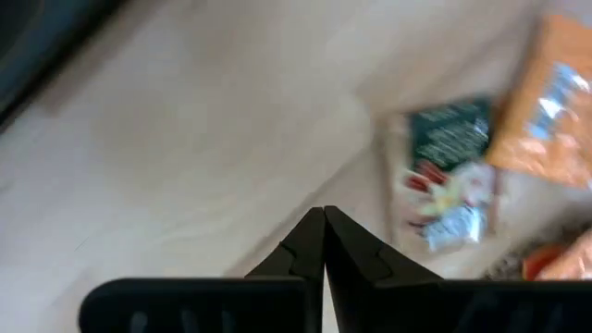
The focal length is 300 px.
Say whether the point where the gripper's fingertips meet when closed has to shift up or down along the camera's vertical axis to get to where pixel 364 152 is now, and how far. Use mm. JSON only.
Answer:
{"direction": "up", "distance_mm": 26}

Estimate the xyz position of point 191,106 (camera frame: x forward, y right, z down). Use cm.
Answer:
(10.4, -3.7, -2.2)

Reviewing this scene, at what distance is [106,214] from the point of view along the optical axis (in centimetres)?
11.1

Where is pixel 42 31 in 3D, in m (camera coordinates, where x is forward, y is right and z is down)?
(0.082, -0.071, -0.038)

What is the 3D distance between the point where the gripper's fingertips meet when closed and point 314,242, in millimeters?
34

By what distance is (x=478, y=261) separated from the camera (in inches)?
6.44

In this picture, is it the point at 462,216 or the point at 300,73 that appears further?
the point at 462,216

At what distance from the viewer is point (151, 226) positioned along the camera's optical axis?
117mm

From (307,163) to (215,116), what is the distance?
0.040m

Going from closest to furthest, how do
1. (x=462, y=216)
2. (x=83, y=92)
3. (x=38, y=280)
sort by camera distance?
(x=83, y=92)
(x=38, y=280)
(x=462, y=216)

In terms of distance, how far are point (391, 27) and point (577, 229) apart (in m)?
0.155

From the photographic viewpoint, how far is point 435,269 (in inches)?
6.28

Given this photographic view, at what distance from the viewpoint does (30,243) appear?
4.31 inches

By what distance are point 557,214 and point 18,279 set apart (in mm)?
255

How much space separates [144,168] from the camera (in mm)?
108

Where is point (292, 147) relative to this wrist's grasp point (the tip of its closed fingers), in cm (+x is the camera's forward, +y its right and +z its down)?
(0.8, -1.2, -2.8)

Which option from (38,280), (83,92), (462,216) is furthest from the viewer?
(462,216)

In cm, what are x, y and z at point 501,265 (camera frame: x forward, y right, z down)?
(16.6, 11.4, 5.4)

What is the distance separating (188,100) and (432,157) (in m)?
0.101

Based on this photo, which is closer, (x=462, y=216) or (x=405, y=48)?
(x=405, y=48)

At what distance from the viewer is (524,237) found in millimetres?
163

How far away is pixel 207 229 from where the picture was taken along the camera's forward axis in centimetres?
12.3

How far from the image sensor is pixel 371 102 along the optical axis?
0.117 meters

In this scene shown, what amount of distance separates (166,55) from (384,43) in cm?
7.6

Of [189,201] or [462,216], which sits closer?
[189,201]

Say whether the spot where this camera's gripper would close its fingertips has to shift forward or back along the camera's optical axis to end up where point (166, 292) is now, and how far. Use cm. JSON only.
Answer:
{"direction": "back", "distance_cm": 7.4}

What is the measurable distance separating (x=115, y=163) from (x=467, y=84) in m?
0.140
